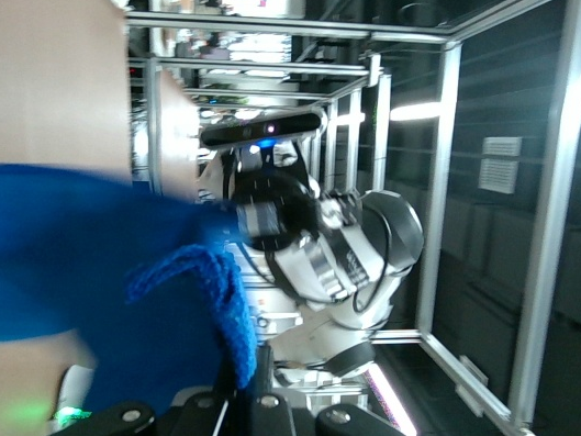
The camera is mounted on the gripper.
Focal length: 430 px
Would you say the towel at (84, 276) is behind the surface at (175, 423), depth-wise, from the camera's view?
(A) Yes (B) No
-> (A)
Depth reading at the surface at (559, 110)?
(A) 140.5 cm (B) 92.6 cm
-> (B)
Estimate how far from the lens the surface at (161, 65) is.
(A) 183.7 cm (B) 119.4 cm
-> (A)
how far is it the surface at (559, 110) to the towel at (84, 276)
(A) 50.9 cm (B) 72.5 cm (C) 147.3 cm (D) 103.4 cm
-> (D)
